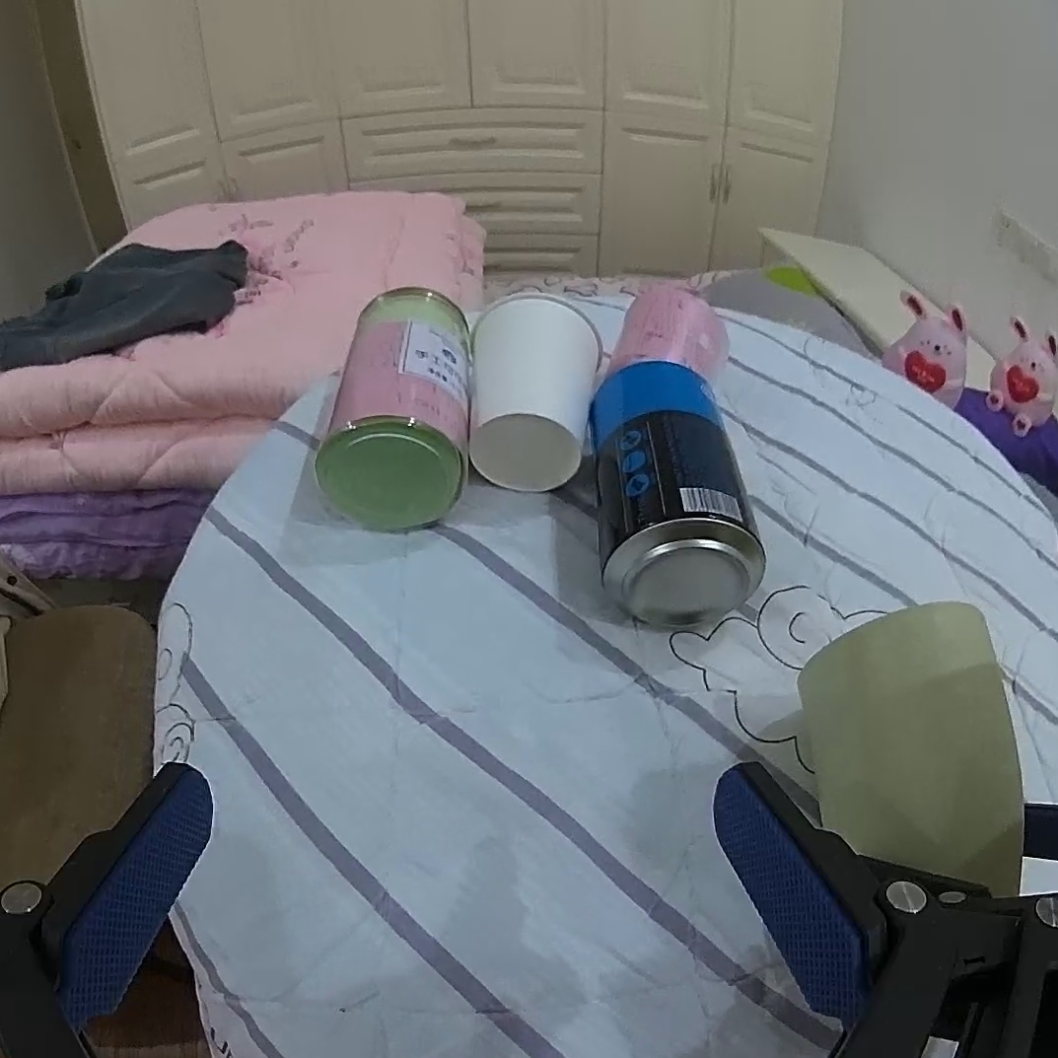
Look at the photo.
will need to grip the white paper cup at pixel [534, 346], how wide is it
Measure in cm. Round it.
6 cm
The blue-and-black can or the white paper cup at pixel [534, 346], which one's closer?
the blue-and-black can
